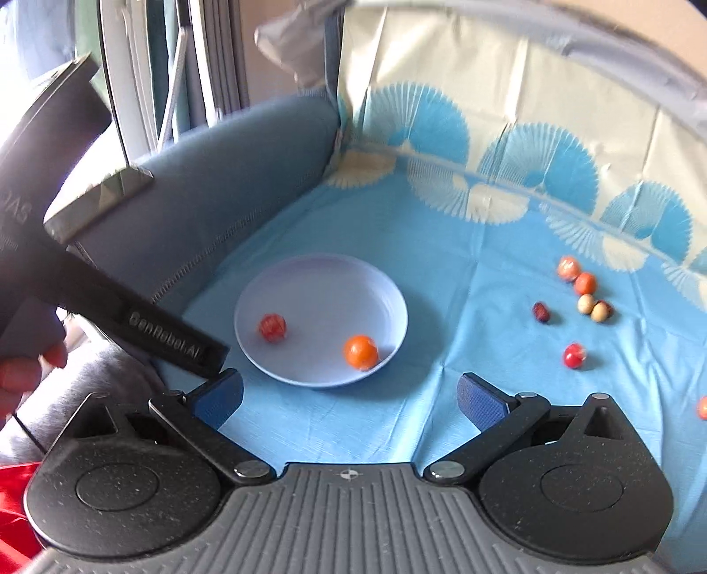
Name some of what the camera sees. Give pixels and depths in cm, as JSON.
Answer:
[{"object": "pale lilac plate", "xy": [322, 283], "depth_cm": 43.5}, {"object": "red speckled fruit", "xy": [273, 327], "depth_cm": 35.9}, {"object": "padded blue-grey armrest", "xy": [221, 186], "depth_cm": 43.7}, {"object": "orange fruit", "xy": [361, 351], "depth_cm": 33.4}]

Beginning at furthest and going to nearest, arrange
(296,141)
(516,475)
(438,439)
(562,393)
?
1. (296,141)
2. (562,393)
3. (438,439)
4. (516,475)

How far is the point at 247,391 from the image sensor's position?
0.329 metres

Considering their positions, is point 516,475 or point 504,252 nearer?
point 516,475

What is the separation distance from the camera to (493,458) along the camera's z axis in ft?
0.202

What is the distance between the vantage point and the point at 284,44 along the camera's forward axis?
0.617 m

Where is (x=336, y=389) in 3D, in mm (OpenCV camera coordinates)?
(-16, 97, 334)

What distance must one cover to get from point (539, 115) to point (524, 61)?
0.120 meters

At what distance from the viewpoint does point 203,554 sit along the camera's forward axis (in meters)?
0.033

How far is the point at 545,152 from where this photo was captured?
55.0cm

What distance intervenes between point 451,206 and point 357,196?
0.601 ft

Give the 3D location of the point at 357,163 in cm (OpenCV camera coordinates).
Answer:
(1.3, -29.7, 69.8)

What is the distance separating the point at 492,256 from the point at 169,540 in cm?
53.9

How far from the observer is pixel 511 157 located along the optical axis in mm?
589

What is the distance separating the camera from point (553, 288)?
444 millimetres

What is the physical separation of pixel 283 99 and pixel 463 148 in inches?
16.13

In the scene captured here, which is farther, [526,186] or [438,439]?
[526,186]

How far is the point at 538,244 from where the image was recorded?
522 millimetres
